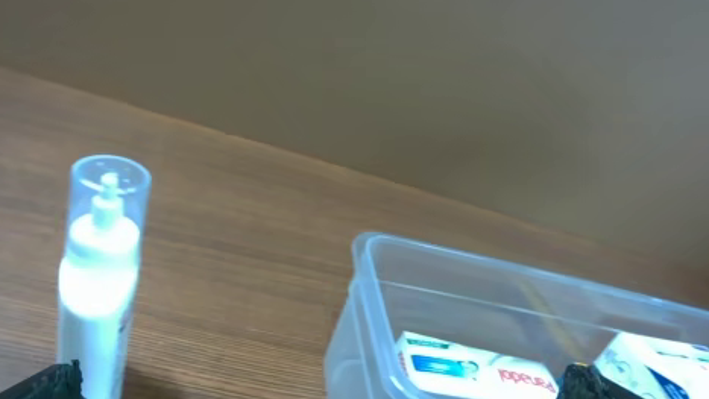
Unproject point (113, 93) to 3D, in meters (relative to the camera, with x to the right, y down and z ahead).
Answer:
(-0.283, -0.124, 0.561)

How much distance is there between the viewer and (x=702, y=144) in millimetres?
651

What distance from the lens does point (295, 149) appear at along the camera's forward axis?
61.5cm

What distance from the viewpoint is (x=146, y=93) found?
0.564 metres

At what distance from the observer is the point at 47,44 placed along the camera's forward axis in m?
0.527

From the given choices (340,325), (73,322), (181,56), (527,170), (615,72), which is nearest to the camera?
(73,322)

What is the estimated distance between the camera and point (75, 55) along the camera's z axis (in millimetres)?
535

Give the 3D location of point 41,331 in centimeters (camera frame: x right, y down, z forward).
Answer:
(-18.2, 7.7, 27.0)

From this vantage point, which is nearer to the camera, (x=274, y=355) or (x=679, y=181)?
(x=274, y=355)

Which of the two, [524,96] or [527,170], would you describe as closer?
[524,96]

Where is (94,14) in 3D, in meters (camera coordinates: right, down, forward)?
(-0.279, -0.199, 0.515)

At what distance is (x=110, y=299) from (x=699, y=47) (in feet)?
2.167

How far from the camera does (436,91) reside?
58.9 centimetres

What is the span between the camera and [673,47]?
1.908ft

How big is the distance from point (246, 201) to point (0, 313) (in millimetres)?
239

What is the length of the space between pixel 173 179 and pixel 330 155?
217mm

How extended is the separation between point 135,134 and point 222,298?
10.13 inches

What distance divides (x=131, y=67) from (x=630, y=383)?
56.0cm

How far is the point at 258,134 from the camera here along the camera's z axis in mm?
601

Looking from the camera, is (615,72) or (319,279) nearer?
(319,279)

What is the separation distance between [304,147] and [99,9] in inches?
10.68

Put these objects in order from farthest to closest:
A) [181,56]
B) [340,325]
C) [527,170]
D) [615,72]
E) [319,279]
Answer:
[527,170] → [615,72] → [181,56] → [319,279] → [340,325]

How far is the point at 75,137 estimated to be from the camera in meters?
0.464
